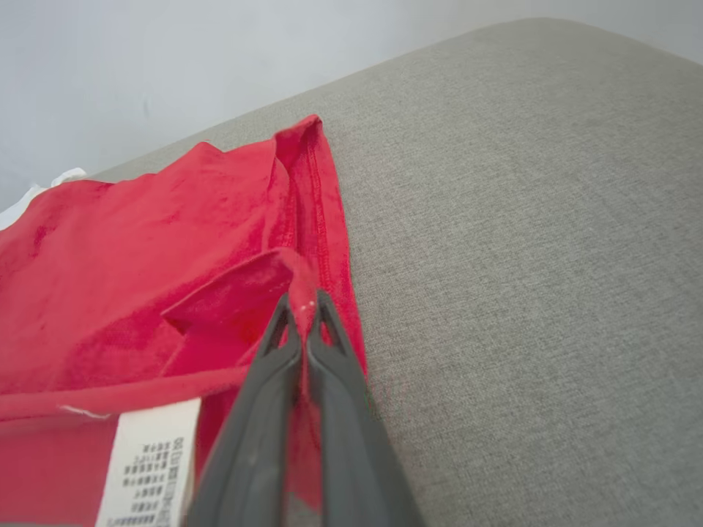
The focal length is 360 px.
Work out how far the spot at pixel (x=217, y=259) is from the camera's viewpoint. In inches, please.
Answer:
7.3 in
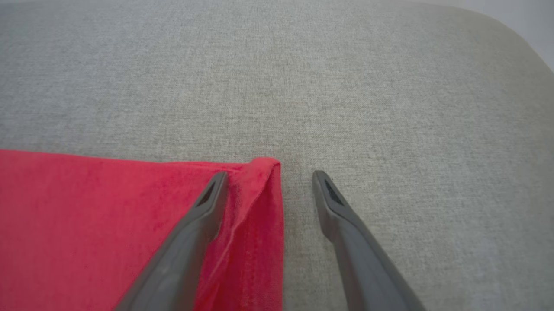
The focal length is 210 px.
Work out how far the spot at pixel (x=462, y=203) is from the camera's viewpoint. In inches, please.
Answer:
4.7 in
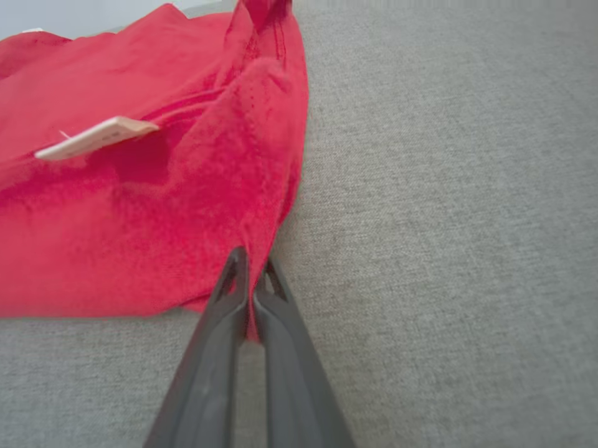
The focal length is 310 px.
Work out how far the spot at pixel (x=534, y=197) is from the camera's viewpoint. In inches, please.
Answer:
4.9 in
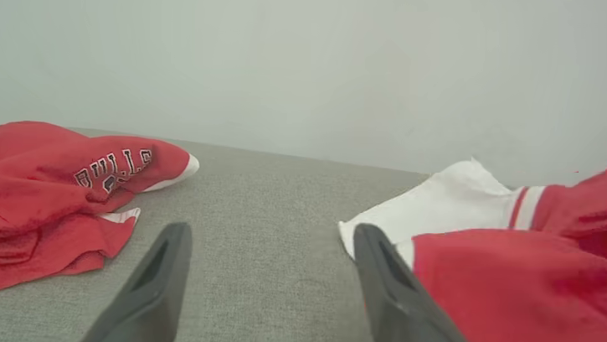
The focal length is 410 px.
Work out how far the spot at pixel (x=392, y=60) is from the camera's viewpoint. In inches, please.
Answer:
25.0 in
